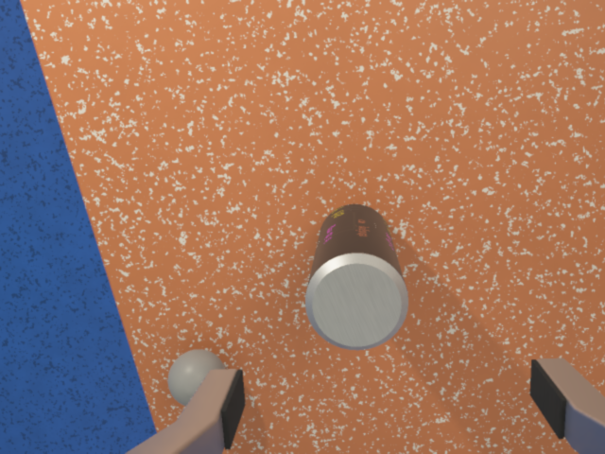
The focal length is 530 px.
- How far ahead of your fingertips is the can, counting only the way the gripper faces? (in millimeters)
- 107 mm.
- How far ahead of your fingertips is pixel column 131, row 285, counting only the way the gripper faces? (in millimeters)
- 244 mm.
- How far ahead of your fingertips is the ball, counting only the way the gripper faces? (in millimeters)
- 207 mm.
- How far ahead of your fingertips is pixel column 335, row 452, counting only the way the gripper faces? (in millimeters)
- 246 mm.
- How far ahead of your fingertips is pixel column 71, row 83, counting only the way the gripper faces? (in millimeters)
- 241 mm.
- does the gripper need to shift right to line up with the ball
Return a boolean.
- False
